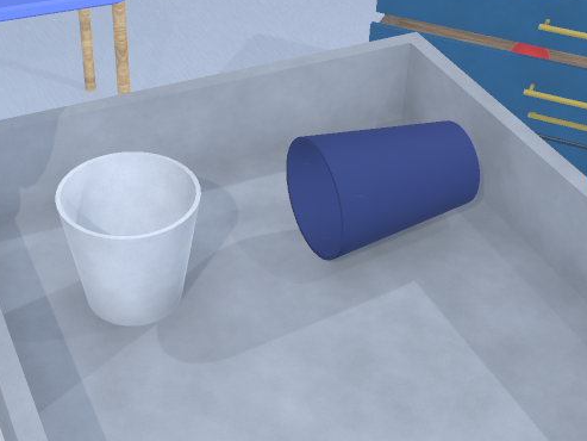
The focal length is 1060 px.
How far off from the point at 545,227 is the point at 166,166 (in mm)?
266

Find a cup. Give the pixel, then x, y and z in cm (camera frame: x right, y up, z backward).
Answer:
(130, 207), at (-11.0, 0.8, -71.5)

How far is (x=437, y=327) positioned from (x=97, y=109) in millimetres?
284

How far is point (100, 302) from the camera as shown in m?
0.679

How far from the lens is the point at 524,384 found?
66.7cm

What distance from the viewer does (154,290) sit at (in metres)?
0.669

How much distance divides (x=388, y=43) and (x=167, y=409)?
36.5cm

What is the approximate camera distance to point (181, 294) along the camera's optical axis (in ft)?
2.324

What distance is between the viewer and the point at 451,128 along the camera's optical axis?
0.752 meters

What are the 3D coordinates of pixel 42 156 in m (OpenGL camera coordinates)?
(-0.182, 0.046, -0.761)

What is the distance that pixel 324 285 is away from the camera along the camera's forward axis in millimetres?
730

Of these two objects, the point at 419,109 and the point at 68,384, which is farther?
the point at 419,109

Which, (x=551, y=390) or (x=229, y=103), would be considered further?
(x=229, y=103)

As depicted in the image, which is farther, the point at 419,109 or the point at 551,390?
the point at 419,109

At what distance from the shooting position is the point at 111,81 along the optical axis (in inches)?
107.26

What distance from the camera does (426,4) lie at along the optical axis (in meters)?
2.163

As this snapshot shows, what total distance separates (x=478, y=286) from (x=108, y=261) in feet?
0.838

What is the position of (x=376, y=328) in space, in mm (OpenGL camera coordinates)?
(54, -70, -699)
